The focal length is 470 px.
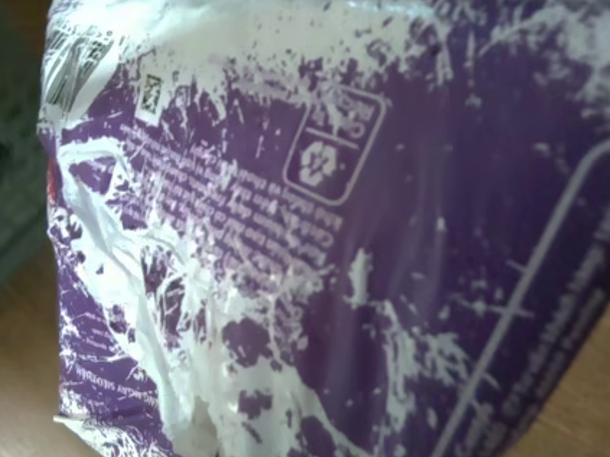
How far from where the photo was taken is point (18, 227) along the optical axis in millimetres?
547

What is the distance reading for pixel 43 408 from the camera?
450mm

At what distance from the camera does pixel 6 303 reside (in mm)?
544

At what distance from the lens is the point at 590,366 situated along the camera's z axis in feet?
1.147

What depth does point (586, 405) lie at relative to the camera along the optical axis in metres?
0.335

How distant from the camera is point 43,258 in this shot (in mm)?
572

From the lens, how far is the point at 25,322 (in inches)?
20.48

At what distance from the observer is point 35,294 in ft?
1.772

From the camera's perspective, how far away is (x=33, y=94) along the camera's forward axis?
50.3 centimetres
